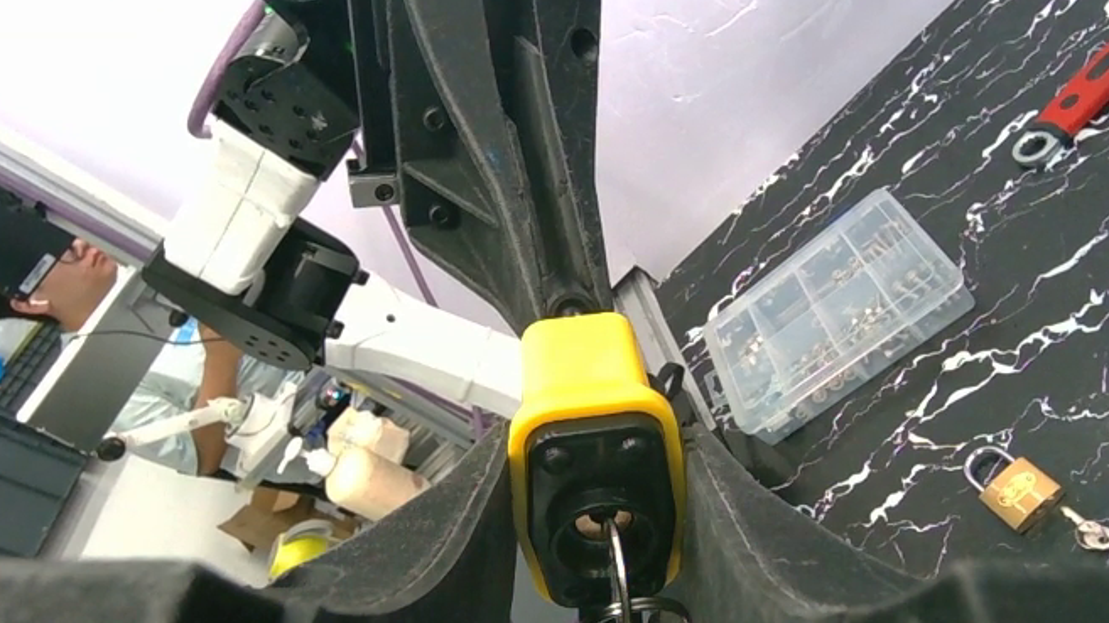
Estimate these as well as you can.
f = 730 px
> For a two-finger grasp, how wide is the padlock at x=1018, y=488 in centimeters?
3.7 cm
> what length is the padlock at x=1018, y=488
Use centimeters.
6.2 cm or so.
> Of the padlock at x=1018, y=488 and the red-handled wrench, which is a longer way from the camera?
The red-handled wrench is the farther one.
